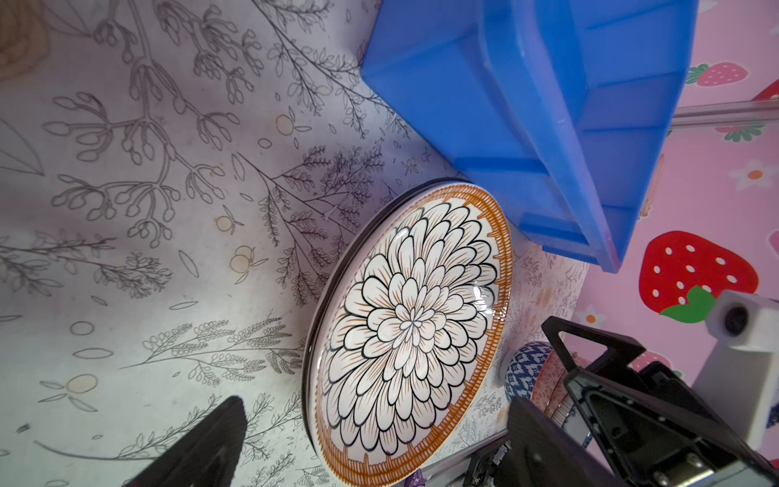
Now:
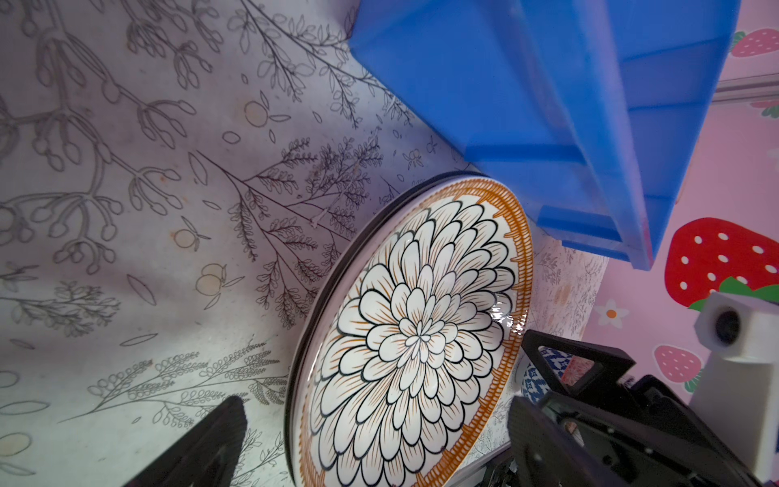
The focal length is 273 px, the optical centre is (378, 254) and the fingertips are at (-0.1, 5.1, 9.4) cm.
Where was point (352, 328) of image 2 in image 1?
[355, 309]
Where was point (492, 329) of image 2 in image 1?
[477, 319]
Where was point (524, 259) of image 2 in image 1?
[504, 256]
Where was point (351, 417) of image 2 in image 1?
[352, 389]
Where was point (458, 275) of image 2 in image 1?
[447, 269]
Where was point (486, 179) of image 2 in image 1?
[471, 185]
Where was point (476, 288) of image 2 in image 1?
[463, 282]
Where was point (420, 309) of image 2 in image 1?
[413, 297]
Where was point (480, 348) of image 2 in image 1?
[466, 337]
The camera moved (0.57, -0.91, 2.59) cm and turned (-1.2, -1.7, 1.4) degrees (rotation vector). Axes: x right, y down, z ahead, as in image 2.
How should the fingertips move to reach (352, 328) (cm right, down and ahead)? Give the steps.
Match in image 1: (355, 309)
Lens distortion: small
Corrected for the turn = (355, 309) rotated by (1.2, 1.7, -1.4) degrees = (364, 303)
Disparity in y = 303 − 328 = -25 px
Pixels from centre = 303 − 254 = 49 px
Depth = (focal length × move down − pixels from centre × move ahead) / disparity = (273 × (-0.91) − 49 × 2.59) / (-25) = (-248.43 − 126.91) / (-25) = -375.34 / (-25) = 15.0 cm
Right of the camera ≈ -1.4 cm
Down from the camera ≈ 3.8 cm
From the fingertips = (right, down, depth) − fingertips = (-1.4, 3.8, 15.0) − (-0.1, 5.1, 9.4) = (-1.3, -1.3, 5.6) cm
Between the fingers? no
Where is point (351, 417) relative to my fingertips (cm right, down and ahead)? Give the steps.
Match in image 1: (352, 389)
Lens distortion: small
Corrected for the turn = (352, 389) rotated by (1.2, 1.7, -1.4) degrees = (364, 382)
Disparity in y = 382 − 417 = -35 px
Pixels from centre = 382 − 254 = 128 px
Depth = (focal length × move down − pixels from centre × move ahead) / disparity = (273 × (-0.91) − 128 × 2.59) / (-35) = (-248.43 − 331.52) / (-35) = -579.95 / (-35) = 16.6 cm
Right of the camera ≈ -1.6 cm
Down from the camera ≈ 9.2 cm
From the fingertips = (right, down, depth) − fingertips = (-1.6, 9.2, 16.6) − (-0.1, 5.1, 9.4) = (-1.5, 4.1, 7.2) cm
Between the fingers? no
